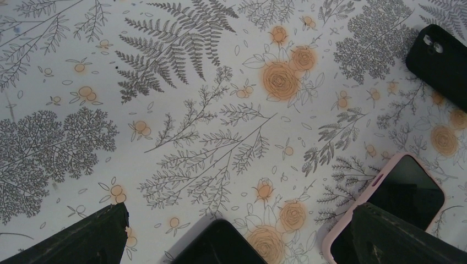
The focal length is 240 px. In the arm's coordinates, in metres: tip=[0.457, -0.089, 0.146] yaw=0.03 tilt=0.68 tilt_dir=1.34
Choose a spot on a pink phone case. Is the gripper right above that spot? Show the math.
Pink phone case: at (344, 221)
Spot straight below the gripper: (210, 198)
Error right in the picture ≈ 0.133 m
Error up in the picture ≈ -0.025 m
Picture right, in the arm's axes = (cos(yaw), sin(yaw)) = (cos(0.03), sin(0.03)) = (1.000, 0.030)
Picture up, in the arm's axes = (-sin(yaw), cos(yaw)) = (-0.030, 1.000)
Move = error right × picture right + error up × picture up = 0.133 × (1.000, 0.030) + (-0.025) × (-0.030, 1.000) = (0.134, -0.021) m
Goal = tip + move = (0.457, -0.089) + (0.134, -0.021) = (0.591, -0.110) m
Length of the move = √(0.134² + (-0.021)²) = 0.136 m
Lined up (within 0.02 m)? 0.136 ≥ 0.02, so no
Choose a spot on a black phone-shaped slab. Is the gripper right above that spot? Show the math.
Black phone-shaped slab: at (436, 57)
Spot straight below the gripper: (210, 198)
Error right in the picture ≈ 0.293 m
Error up in the picture ≈ 0.171 m
Picture right, in the arm's axes = (cos(yaw), sin(yaw)) = (cos(0.03), sin(0.03)) = (1.000, 0.030)
Picture up, in the arm's axes = (-sin(yaw), cos(yaw)) = (-0.030, 1.000)
Move = error right × picture right + error up × picture up = 0.293 × (1.000, 0.030) + 0.171 × (-0.030, 1.000) = (0.288, 0.180) m
Goal = tip + move = (0.457, -0.089) + (0.288, 0.180) = (0.745, 0.091) m
Length of the move = √(0.288² + 0.180²) = 0.340 m
Lined up (within 0.02 m)? 0.340 ≥ 0.02, so no
